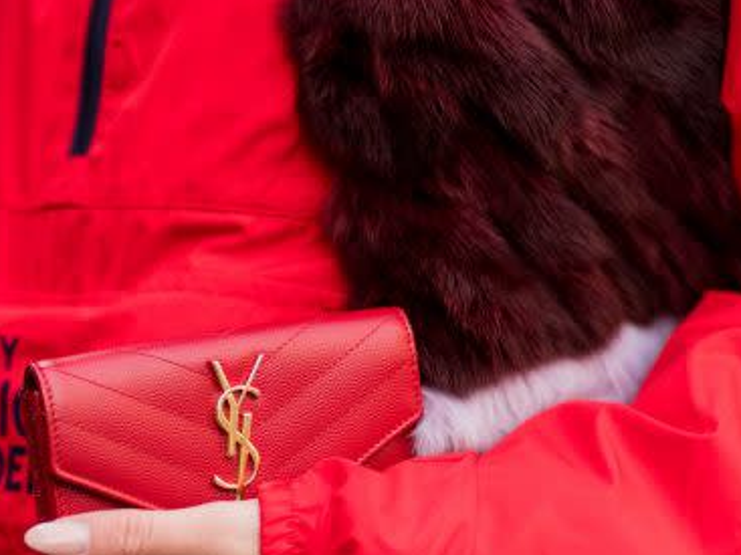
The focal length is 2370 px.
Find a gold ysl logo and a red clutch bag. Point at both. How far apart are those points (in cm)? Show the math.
Gold ysl logo: pixel (237, 428), depth ≈ 80.8 cm
Red clutch bag: pixel (213, 424), depth ≈ 80.9 cm
Offset across the image ≈ 0.8 cm
Depth offset = 80.9 - 80.8 = 0.1 cm
Total distance = √(offset across the image² + depth offset²) = √(0.8² + 0.1²) = 0.8 cm
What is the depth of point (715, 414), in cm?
77.7
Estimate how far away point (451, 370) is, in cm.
83.1
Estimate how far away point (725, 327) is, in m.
0.80
